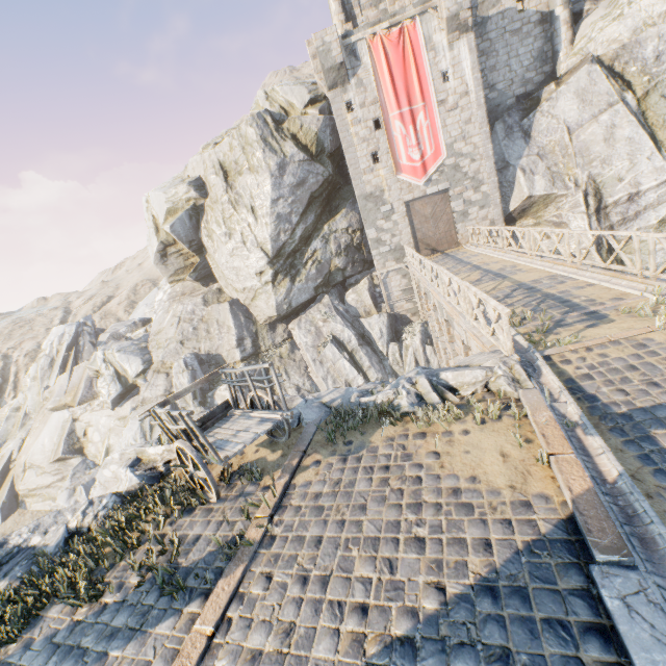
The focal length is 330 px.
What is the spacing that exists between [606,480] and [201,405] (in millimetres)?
24155

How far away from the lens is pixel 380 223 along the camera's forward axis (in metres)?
23.3

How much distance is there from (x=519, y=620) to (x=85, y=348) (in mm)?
36384

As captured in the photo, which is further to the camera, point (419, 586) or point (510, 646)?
point (419, 586)

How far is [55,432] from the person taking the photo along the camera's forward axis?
2630 centimetres

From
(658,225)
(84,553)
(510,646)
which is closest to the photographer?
(510,646)

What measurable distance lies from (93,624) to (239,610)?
2037 mm

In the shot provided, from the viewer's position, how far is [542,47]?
71.4ft

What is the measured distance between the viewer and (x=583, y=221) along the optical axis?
66.0ft

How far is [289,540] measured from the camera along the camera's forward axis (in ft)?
14.5

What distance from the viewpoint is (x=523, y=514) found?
377 cm

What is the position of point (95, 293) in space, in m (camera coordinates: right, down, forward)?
(-39.45, -6.47, 55.25)

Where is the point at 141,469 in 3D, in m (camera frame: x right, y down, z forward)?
(-3.92, 2.79, 6.80)

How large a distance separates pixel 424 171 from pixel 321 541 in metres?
22.8

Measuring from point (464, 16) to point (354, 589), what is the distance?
26926mm

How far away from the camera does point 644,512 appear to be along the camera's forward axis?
333 centimetres

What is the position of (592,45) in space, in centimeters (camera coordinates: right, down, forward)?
(1586, -1758, 2034)

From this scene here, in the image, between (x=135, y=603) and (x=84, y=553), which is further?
(x=84, y=553)

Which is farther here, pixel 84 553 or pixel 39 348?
pixel 39 348

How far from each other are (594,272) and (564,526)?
9.48 meters

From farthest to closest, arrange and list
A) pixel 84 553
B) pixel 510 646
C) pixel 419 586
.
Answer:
pixel 84 553, pixel 419 586, pixel 510 646

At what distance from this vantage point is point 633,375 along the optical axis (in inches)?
222

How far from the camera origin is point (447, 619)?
305 centimetres
